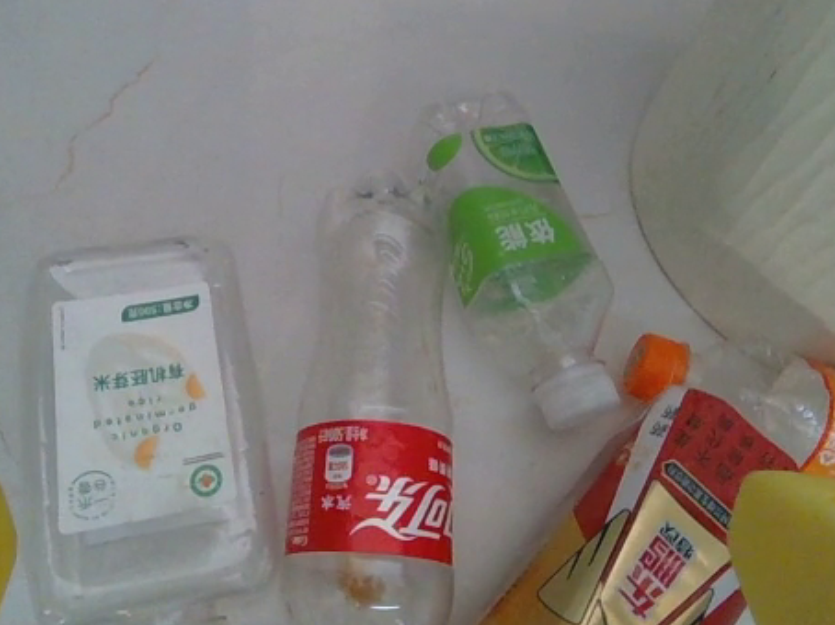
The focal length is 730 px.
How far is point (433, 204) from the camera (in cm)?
34.0
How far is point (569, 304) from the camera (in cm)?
31.3
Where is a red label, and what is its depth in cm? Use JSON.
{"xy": [372, 480], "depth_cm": 25.3}
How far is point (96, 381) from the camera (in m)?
0.266
